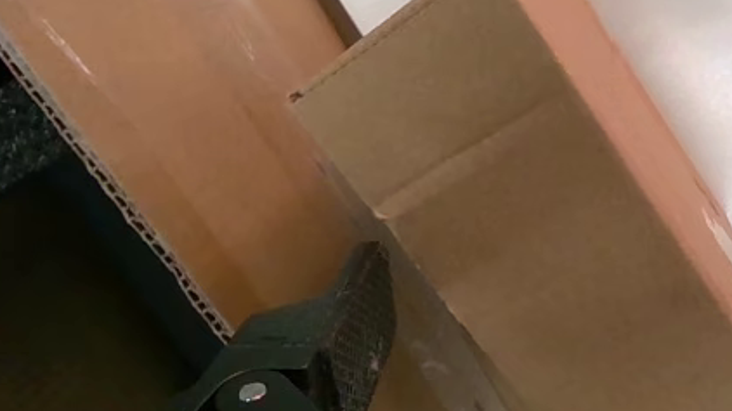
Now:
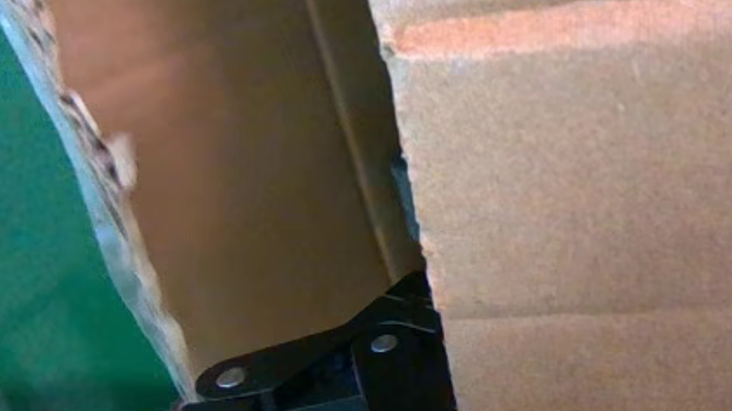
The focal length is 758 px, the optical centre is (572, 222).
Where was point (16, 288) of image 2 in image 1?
out of view
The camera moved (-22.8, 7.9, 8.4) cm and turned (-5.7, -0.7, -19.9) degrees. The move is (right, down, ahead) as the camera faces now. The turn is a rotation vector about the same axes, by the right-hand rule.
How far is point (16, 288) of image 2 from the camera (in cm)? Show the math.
Same point in image 1: out of view, so can't triangulate
Depth by eye ≈ 114.8 cm
